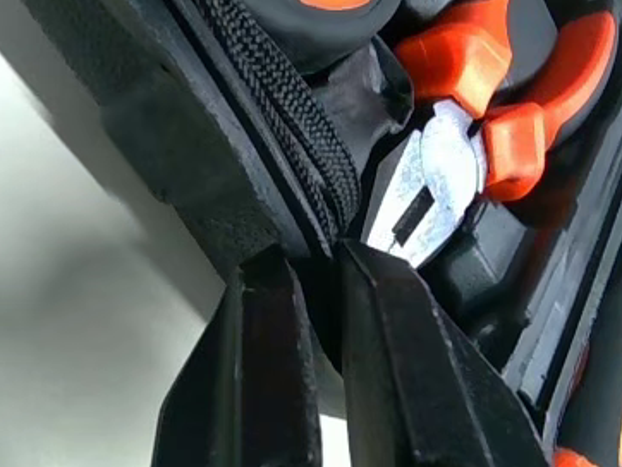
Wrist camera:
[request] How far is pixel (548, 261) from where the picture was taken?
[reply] Approximately 14.5 centimeters
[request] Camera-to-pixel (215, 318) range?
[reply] Approximately 7.6 centimeters
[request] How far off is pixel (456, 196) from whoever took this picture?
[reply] Approximately 12.6 centimeters
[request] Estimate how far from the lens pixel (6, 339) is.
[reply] Approximately 9.8 centimeters
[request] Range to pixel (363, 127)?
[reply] Approximately 11.3 centimeters
